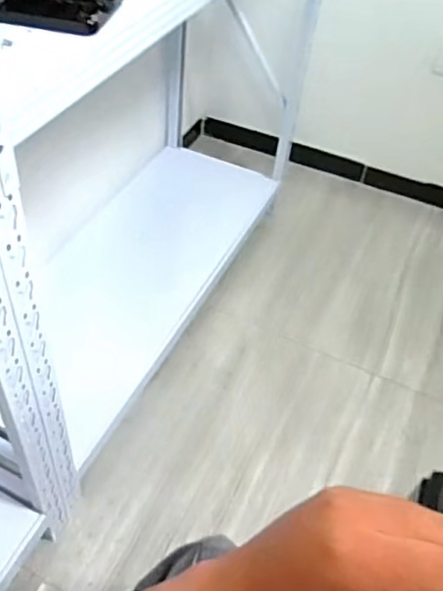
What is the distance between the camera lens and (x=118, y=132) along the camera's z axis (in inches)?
68.42

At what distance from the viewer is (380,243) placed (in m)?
1.85

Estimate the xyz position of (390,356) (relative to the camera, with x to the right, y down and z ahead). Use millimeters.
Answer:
(433, 158, 1540)

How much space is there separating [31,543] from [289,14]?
1.39m

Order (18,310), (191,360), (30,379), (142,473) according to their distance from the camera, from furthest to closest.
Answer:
(191,360)
(142,473)
(30,379)
(18,310)

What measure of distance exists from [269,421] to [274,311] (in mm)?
356

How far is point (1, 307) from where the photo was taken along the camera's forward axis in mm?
678

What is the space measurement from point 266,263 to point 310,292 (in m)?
0.16

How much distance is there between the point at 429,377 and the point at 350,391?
20.7 cm

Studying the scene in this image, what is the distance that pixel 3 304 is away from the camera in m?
0.68

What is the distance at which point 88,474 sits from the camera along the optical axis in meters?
1.22

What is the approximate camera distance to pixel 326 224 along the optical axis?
6.200ft

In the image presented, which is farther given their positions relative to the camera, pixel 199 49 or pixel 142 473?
pixel 199 49

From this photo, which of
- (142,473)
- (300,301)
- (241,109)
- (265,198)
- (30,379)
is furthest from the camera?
(241,109)

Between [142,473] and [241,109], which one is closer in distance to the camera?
[142,473]

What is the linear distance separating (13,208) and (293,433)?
0.95 meters

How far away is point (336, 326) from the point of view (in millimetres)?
1610

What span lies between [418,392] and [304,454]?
340 millimetres

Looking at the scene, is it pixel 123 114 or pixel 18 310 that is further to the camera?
pixel 123 114

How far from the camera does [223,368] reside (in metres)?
1.46

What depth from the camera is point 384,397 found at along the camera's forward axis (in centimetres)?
145.5

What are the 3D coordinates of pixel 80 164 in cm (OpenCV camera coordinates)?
(-42.6, -39.6, 171.7)

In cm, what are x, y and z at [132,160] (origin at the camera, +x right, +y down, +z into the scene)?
(-28.3, -42.8, 181.7)
